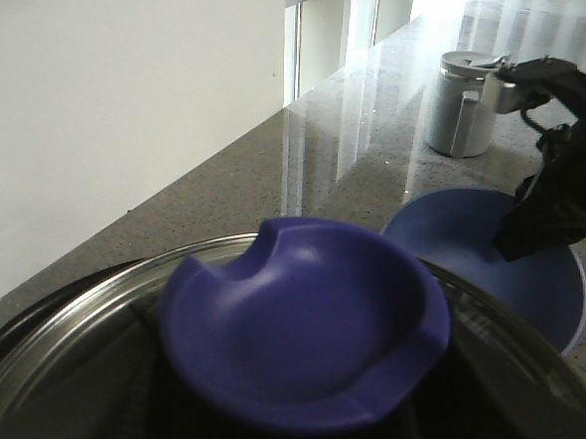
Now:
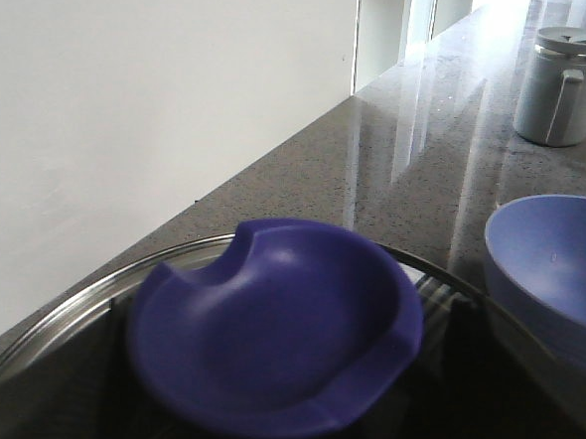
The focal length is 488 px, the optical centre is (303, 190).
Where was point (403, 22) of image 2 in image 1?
[343, 32]
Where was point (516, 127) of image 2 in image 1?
[428, 140]
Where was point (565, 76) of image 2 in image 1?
[463, 97]
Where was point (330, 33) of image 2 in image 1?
[260, 52]
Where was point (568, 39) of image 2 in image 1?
[469, 63]
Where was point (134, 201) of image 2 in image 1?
[66, 213]
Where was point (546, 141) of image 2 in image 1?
[451, 153]
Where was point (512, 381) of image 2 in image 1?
on the gripper
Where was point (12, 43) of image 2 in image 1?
out of view
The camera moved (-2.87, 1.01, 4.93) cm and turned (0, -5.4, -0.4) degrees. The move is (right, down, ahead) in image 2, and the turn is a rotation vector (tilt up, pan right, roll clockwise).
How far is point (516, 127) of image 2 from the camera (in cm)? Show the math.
In image 1: (428, 140)
Lens distortion: small
Without the rotation = (428, 140) rotated by (0, 5.4, 0.4) degrees = (479, 140)
Parallax in x = 479 - 516 = -37 px
Pixels from centre = 479 - 303 = 176 px
Depth = (focal length × move right - pixels from centre × move ahead) / parallax = (488 × (-2.87) - 176 × 4.93) / (-37) = (-1400.56 - 867.68) / (-37) = -2268.24 / (-37) = 61.3 cm
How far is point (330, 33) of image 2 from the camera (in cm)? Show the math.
In image 1: (260, 52)
Lens distortion: small
Without the rotation = (260, 52) rotated by (0, 5.4, 0.4) degrees = (307, 52)
Parallax in x = 307 - 330 = -23 px
Pixels from centre = 307 - 303 = 4 px
Depth = (focal length × move right - pixels from centre × move ahead) / parallax = (488 × (-2.87) - 4 × 4.93) / (-23) = (-1400.56 - 19.72) / (-23) = -1420.28 / (-23) = 61.8 cm
